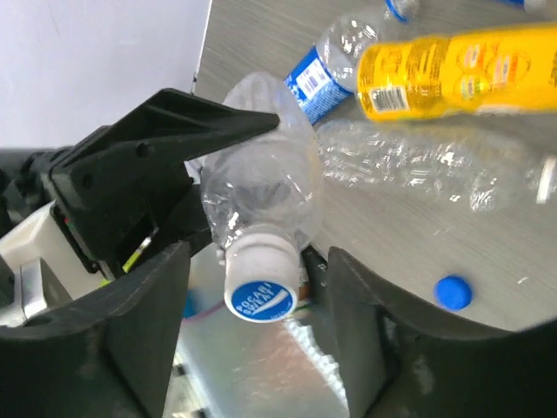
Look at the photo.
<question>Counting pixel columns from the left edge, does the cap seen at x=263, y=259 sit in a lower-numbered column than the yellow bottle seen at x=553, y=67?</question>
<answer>yes</answer>
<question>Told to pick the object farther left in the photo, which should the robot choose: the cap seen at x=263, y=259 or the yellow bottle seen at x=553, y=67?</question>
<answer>the cap</answer>
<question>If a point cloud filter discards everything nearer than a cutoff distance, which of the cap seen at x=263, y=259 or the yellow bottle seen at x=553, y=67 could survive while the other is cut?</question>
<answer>the yellow bottle</answer>
